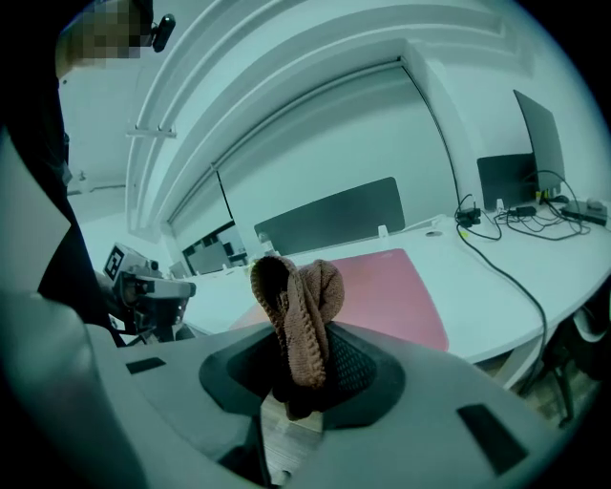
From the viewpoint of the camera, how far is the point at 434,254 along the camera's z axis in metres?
0.323

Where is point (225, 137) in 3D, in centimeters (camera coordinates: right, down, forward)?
(-66.7, -93.8, 95.2)

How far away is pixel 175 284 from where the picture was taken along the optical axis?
18.3cm

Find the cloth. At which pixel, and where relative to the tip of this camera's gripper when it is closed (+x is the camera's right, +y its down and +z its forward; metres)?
(299, 300), offset (0.004, -0.021, -0.021)

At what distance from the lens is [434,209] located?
681mm

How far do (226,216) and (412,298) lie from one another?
5.204 ft

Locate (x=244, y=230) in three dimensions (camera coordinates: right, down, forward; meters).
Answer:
(-0.572, -0.165, 1.315)

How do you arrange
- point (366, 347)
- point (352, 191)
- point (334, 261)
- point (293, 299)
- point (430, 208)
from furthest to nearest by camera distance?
point (430, 208) > point (352, 191) > point (334, 261) > point (293, 299) > point (366, 347)

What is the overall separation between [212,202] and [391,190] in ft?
5.480

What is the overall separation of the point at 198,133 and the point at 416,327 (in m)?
1.694

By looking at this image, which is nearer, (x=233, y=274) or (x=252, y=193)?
(x=233, y=274)

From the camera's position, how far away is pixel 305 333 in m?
0.074

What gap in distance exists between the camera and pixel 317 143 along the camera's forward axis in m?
0.837

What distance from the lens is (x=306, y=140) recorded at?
85.5 centimetres

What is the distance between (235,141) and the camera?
3.393 ft

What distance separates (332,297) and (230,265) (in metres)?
1.201

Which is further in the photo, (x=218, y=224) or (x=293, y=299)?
(x=218, y=224)

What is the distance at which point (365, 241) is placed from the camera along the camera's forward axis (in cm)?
65.9
